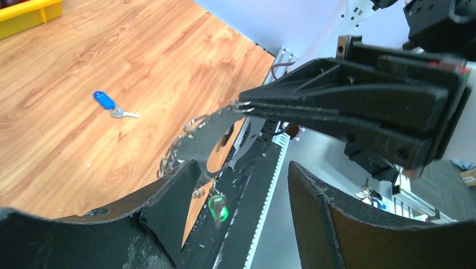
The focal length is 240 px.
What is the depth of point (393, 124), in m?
0.147
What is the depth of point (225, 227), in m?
0.467
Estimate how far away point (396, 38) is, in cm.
68.9
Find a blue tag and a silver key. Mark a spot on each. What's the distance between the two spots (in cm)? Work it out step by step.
Blue tag: pixel (101, 97), depth ≈ 47.6 cm
Silver key: pixel (118, 113), depth ≈ 47.9 cm
Gap in the image plane ≈ 4.4 cm
Depth gap = 47.9 - 47.6 = 0.3 cm
Straight-line distance = sqrt(gap in the image plane^2 + depth gap^2) = sqrt(4.4^2 + 0.3^2) = 4.4 cm
